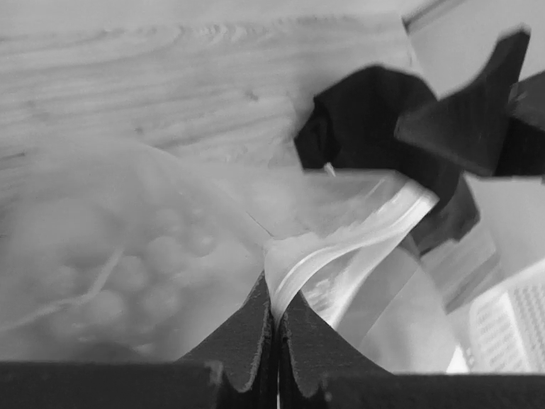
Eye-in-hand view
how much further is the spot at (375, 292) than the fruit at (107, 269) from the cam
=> Approx. 0.059 meters
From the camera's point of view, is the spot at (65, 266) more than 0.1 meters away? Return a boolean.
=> True
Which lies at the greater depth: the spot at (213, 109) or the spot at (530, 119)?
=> The spot at (213, 109)
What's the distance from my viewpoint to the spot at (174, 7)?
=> Approx. 0.448 meters
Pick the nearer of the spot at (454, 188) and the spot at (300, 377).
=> The spot at (300, 377)
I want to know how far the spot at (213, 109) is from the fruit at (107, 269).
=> Approx. 0.214 meters
